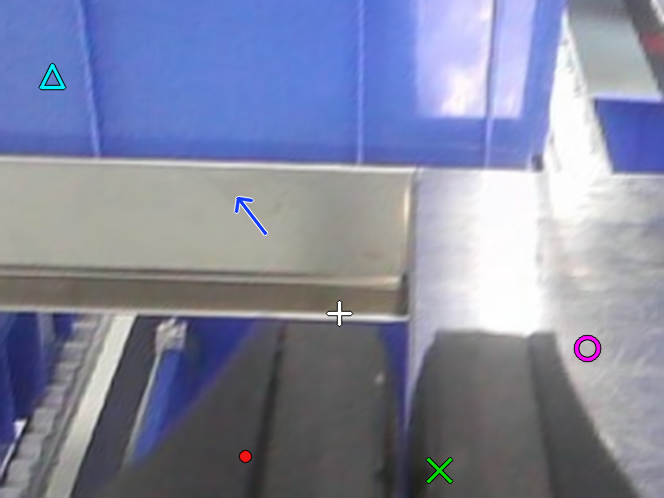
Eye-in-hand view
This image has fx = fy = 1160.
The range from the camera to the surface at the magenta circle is 41.6 centimeters.
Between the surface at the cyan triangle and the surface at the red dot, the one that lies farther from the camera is the surface at the cyan triangle.
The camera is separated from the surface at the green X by 9.4 centimeters.
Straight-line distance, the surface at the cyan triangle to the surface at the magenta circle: 30.3 centimeters.
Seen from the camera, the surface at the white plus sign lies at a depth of 62.8 centimeters.
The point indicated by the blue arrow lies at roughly 59.5 centimeters from the camera.
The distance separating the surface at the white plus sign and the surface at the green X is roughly 53.4 centimeters.
